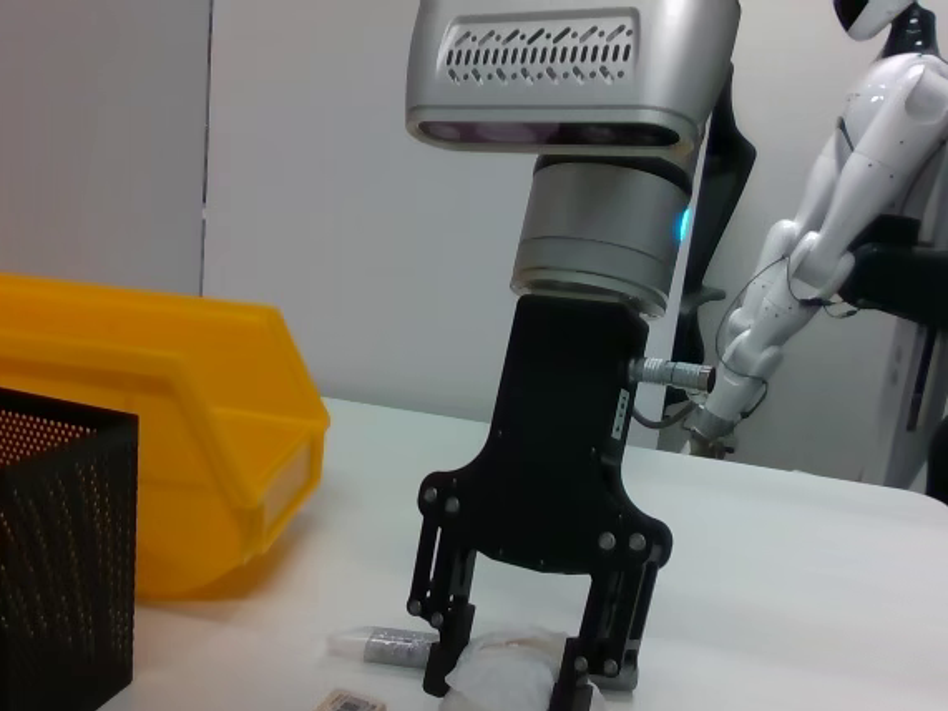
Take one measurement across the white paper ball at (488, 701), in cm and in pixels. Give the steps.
True size ≈ 3.7 cm
Edge pixels: (442, 701), (548, 703)
Size in the image = sqrt((548 - 442)^2 + (703 - 701)^2) = 106 px
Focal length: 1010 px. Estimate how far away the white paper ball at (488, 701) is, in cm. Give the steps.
Depth = focal length * true size / size in the image = 1010 * 3.7 / 106 = 35.3 cm
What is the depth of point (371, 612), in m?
0.48
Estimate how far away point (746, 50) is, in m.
2.53
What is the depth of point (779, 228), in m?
2.10
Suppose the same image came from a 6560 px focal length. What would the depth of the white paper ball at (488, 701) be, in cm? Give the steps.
Depth = focal length * true size / size in the image = 6560 * 3.7 / 106 = 229.0 cm
